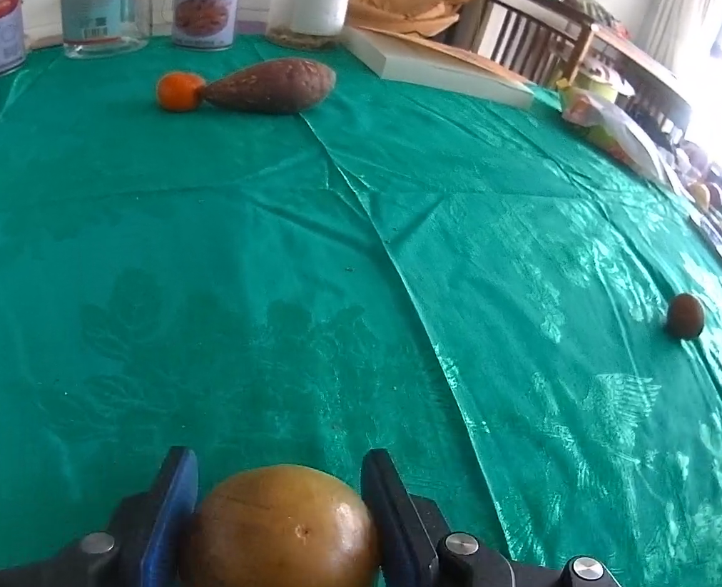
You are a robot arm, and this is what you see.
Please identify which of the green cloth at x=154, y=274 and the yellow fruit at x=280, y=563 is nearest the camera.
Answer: the yellow fruit
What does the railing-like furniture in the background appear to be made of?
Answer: Dark brown wood
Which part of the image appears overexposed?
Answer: The upper right corner
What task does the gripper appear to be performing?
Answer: Grasping a round, brownish item
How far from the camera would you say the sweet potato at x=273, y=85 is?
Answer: 26.4 cm
